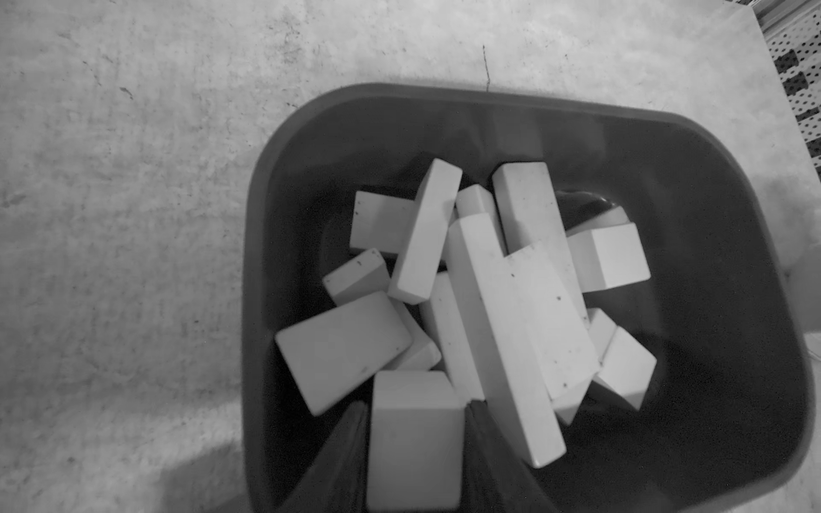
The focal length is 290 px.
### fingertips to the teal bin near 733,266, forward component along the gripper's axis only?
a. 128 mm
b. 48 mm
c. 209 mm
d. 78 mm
d

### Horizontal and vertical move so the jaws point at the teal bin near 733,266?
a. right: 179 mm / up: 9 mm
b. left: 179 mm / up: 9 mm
a

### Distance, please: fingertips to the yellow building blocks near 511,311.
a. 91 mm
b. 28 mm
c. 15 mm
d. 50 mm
d

